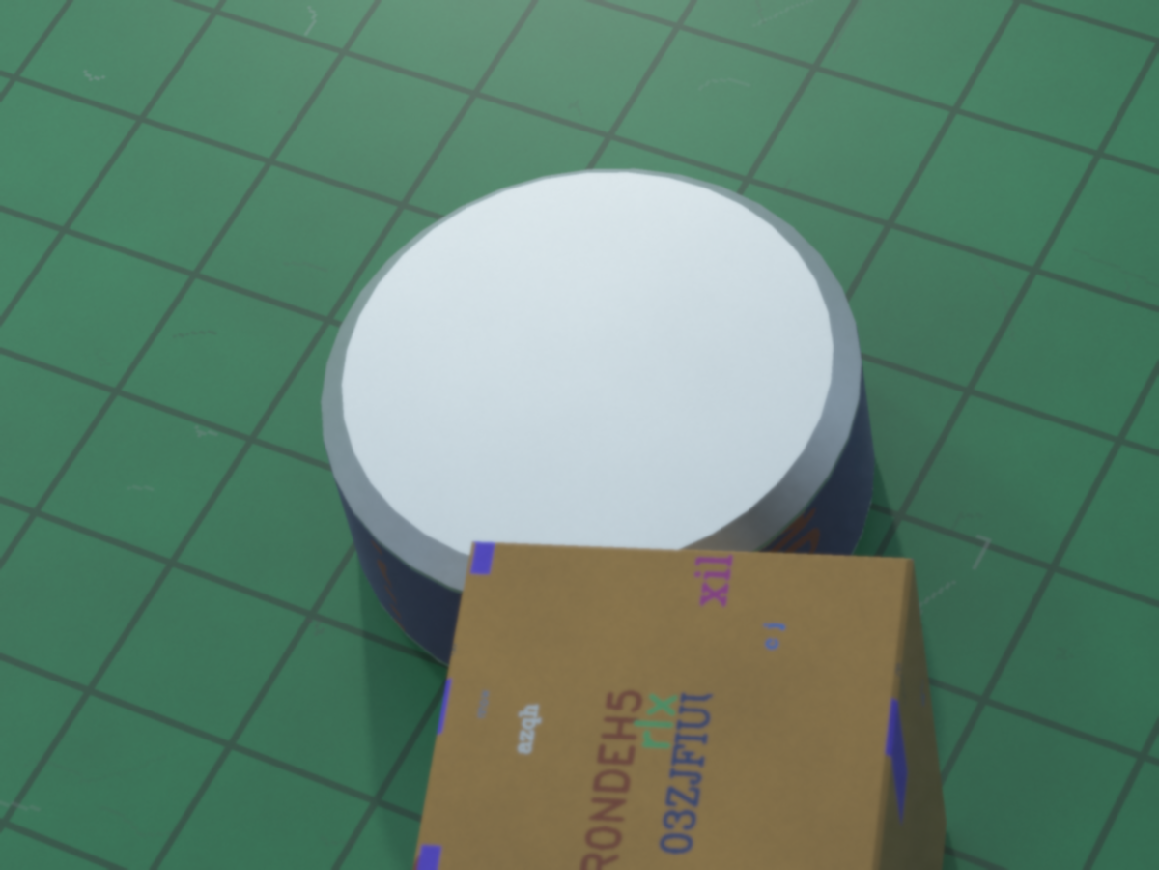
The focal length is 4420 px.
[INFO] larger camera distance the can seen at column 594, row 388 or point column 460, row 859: the can seen at column 594, row 388
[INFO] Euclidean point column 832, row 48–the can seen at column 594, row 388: 10.8 cm
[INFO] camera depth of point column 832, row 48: 76.4 cm
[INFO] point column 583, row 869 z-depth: 59.0 cm
